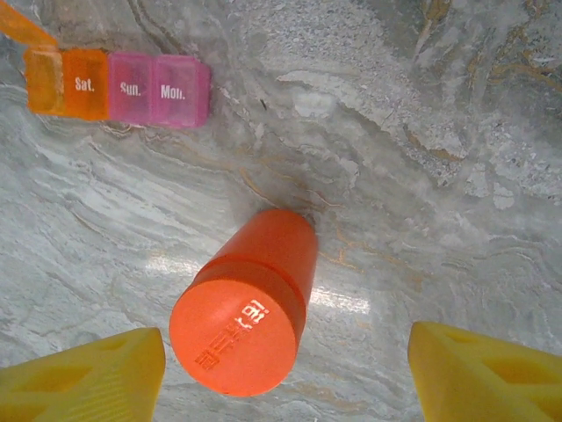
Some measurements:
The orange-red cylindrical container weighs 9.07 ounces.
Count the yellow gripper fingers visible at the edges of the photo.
Two.
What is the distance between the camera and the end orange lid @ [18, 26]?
0.183 m
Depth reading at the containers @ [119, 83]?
0.201 m
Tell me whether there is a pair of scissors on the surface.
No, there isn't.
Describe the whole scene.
An orange-red cylindrical container with a round cap stands on a grey marbled surface. At the upper left is a row of small orange and pink compartments labelled with days of the week, with one orange flap open. Two yellow gripper fingers reach in from the lower corners.
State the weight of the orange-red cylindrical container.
The orange-red cylindrical container weighs 9.07 ounces.
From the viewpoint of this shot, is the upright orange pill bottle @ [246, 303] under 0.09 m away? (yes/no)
No
